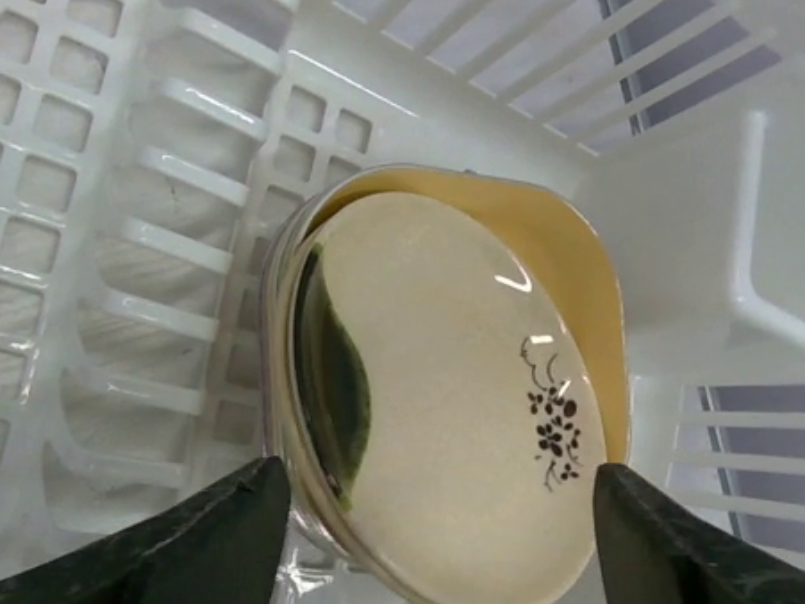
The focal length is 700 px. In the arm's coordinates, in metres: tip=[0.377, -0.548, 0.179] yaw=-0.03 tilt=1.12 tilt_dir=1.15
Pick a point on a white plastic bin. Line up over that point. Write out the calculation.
White plastic bin: pixel (122, 124)
Where the gripper would land: (300, 473)
Offset right in the picture: about -0.040 m
Offset up in the picture: about 0.123 m
Picture right, in the arm's axes = (cos(yaw), sin(yaw)) = (cos(-0.03), sin(-0.03)) = (1.000, -0.030)
Picture up, in the arm's axes = (-sin(yaw), cos(yaw)) = (0.030, 1.000)
Move = offset right * picture right + offset up * picture up = -0.040 * (1.000, -0.030) + 0.123 * (0.030, 1.000) = (-0.036, 0.124) m
Target = tip + move = (0.377, -0.548) + (-0.036, 0.124) = (0.341, -0.424) m
Length of the move = sqrt((-0.036)^2 + 0.124^2) = 0.129 m
Lined up before moving (within 0.02 m)? 0.129 >= 0.02, so no
